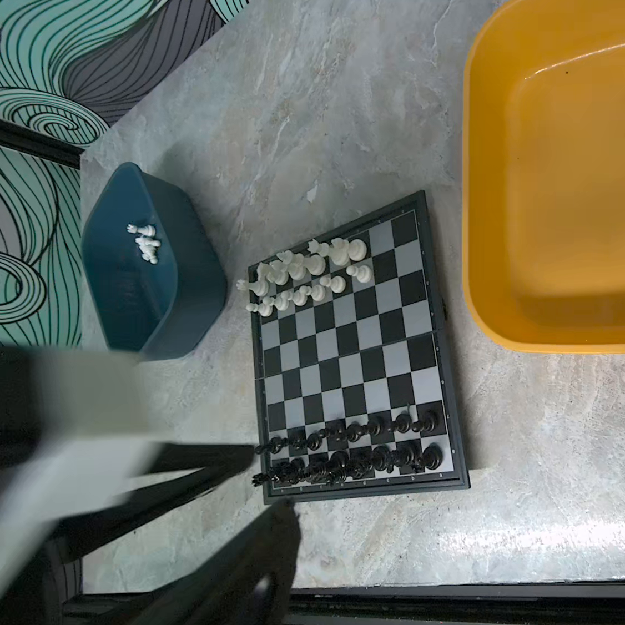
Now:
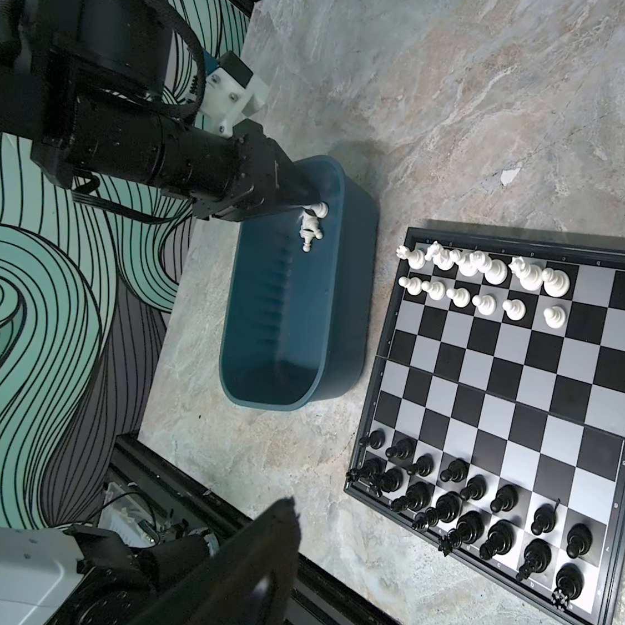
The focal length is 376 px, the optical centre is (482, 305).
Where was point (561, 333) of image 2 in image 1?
[372, 283]
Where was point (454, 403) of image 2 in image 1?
[321, 380]
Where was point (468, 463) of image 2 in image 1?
[343, 418]
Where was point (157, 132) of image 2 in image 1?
moved
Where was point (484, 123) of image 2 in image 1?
[283, 164]
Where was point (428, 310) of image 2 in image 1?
[281, 321]
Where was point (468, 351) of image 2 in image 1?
[317, 335]
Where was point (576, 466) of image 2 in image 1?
[411, 371]
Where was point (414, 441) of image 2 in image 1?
[303, 428]
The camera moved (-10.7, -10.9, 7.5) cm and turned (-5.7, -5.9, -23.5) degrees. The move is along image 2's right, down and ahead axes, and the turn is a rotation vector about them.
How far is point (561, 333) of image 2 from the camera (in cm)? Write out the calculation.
Match in image 1: (372, 283)
Lens distortion: small
Without the rotation = (372, 283) rotated by (5.7, 5.9, 23.5) degrees = (436, 213)
Parallax in x = 436 - 561 = -125 px
Pixels from centre = 436 - 482 = -46 px
Depth = (focal length × move right - pixels from centre × move ahead) / parallax = (376 × (-10.7) - (-46) × 7.5) / (-125) = (-4023.2 - (-345)) / (-125) = -3678.2 / (-125) = 29.4 cm
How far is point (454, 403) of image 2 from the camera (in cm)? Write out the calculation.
Match in image 1: (321, 380)
Lens distortion: small
Without the rotation = (321, 380) rotated by (5.7, 5.9, 23.5) degrees = (357, 281)
Parallax in y = 281 - 403 = -122 px
Pixels from centre = 281 - 305 = -24 px
Depth = (focal length × move down - pixels from centre × move ahead) / parallax = (376 × (-10.9) - (-24) × 7.5) / (-122) = (-4098.4 - (-180)) / (-122) = -3918.4 / (-122) = 32.1 cm
